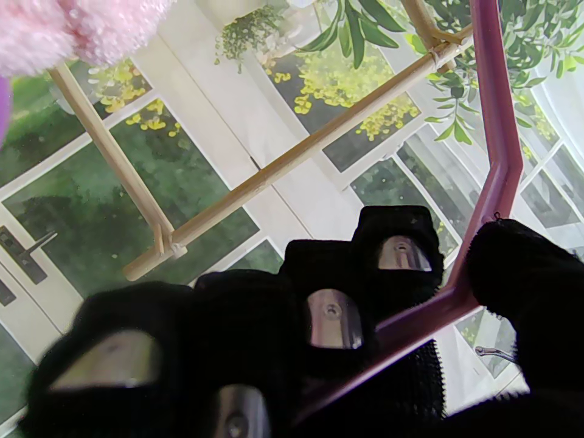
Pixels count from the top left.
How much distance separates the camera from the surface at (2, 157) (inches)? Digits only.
15
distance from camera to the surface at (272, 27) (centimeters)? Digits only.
45
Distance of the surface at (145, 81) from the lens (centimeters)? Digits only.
41
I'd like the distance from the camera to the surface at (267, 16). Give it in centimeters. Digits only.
45
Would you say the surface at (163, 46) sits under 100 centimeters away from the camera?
Yes.
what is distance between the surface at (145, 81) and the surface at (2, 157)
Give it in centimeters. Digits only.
18
